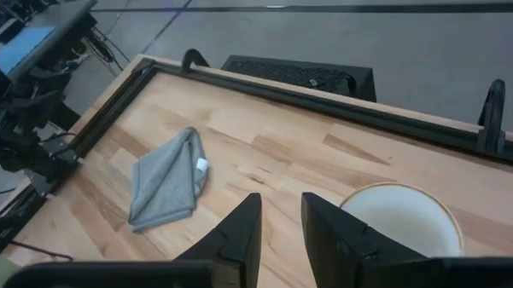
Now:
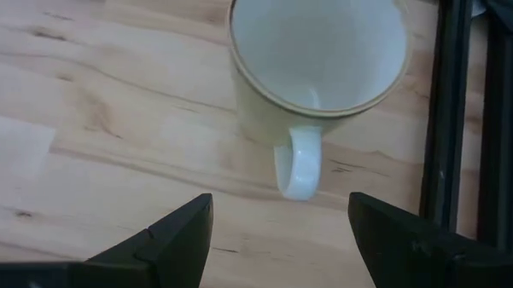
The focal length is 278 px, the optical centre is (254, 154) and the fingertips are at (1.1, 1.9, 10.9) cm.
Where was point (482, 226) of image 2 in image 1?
out of view
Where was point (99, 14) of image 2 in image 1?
[285, 171]
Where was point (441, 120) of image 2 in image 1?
out of view
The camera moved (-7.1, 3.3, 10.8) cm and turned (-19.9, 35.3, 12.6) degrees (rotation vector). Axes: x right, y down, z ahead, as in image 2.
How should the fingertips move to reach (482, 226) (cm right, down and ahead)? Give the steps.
Match in image 1: out of view, so can't triangulate
Depth: about 23.9 cm
Right of the camera: about 19.9 cm
Down from the camera: about 6.3 cm
From the fingertips = (right, down, depth) - fingertips = (19.9, 6.3, 23.9) - (1.1, 1.9, 10.9) = (18.8, 4.4, 13.0) cm
Between the fingers? no
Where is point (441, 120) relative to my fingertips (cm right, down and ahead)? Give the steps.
Match in image 1: out of view, so can't triangulate
Depth: about 24.6 cm
Right of the camera: about 16.8 cm
Down from the camera: about -3.1 cm
From the fingertips = (right, down, depth) - fingertips = (16.8, -3.1, 24.6) - (1.1, 1.9, 10.9) = (15.7, -5.0, 13.7) cm
Between the fingers? no
